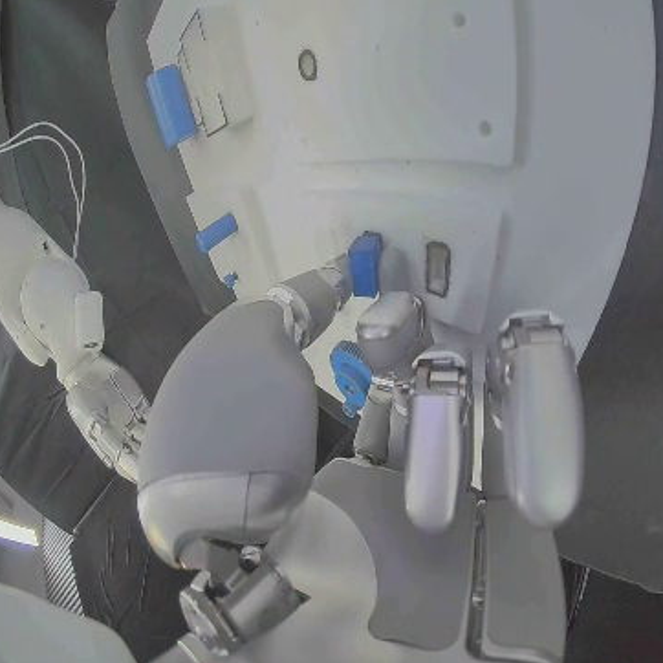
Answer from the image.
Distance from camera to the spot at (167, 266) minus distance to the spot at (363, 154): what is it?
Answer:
About 938 millimeters.
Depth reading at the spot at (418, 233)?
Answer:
Roughly 107 millimeters from the viewpoint.
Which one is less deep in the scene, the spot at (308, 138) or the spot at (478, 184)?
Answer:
The spot at (478, 184) is closer to the camera.
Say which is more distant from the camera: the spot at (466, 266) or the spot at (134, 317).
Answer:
The spot at (134, 317) is the farther one.
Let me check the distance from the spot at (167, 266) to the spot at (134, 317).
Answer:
Somewhere around 252 millimeters.
